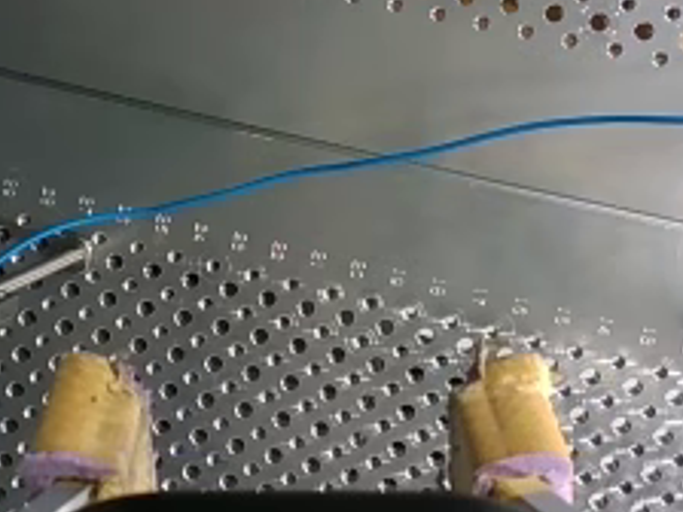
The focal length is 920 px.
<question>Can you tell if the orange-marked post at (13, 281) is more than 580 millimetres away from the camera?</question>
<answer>no</answer>
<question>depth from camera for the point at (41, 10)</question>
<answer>43.7 centimetres from the camera.</answer>
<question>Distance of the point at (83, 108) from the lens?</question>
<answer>It's roughly 44.3 centimetres from the lens.</answer>
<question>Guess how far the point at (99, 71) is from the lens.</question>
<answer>The point at (99, 71) sits about 44.0 centimetres away.</answer>
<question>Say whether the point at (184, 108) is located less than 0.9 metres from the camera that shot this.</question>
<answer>yes</answer>
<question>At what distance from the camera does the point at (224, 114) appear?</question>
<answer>Maybe 43.8 centimetres.</answer>
